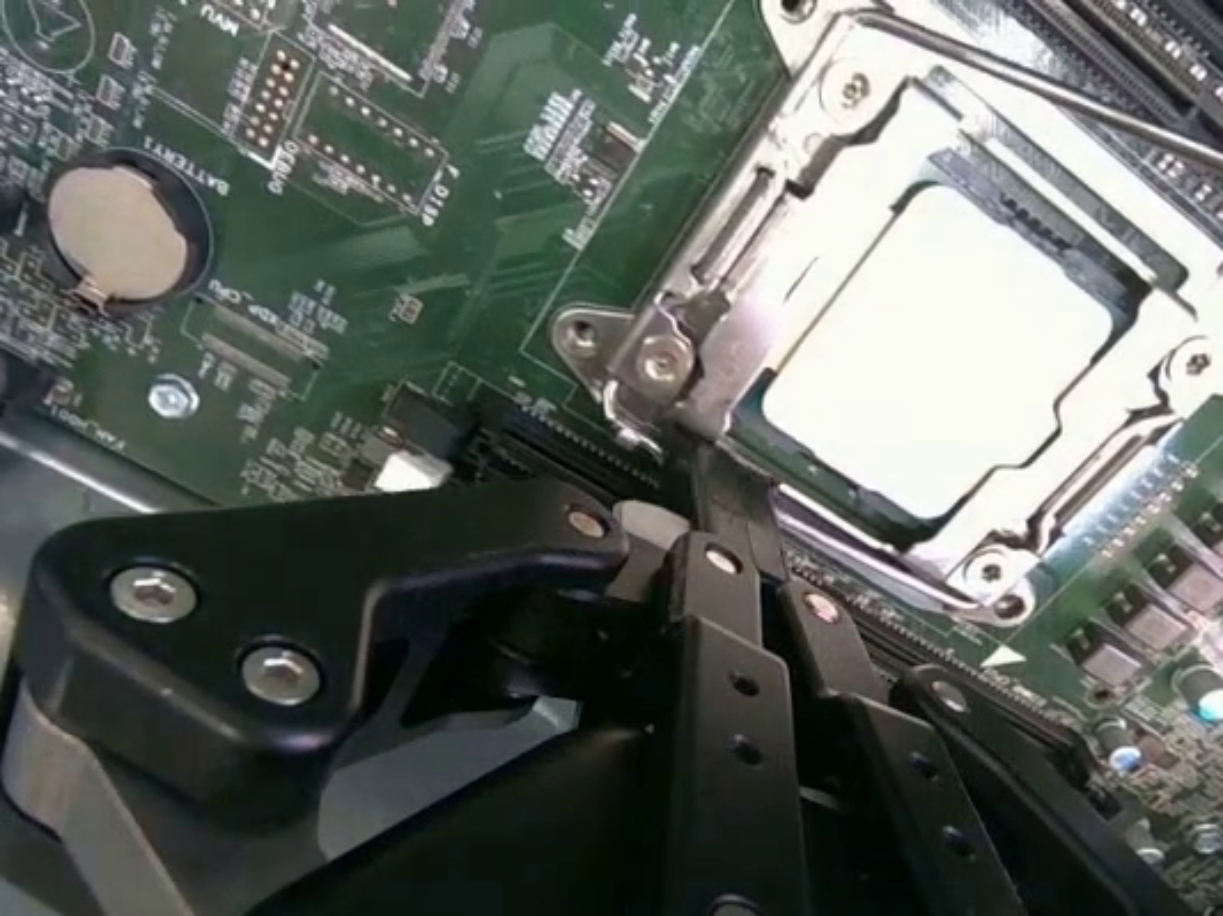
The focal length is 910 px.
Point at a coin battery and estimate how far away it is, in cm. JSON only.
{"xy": [118, 230], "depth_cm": 13.4}
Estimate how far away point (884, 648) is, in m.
0.175
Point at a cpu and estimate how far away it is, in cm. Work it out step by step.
Location: (948, 345)
Edge pixels: (851, 481), (1036, 246)
Apparent size = sqrt((1036 - 851)^2 + (481 - 246)^2) = 299 px
Actual size ≈ 4.4 cm
Depth = focal length * actual size / apparent size = 910 * 4.4 / 299 = 13.4 cm
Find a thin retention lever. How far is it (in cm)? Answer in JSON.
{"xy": [1201, 154], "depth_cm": 12.9}
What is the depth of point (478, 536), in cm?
9.9
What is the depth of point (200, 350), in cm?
15.0
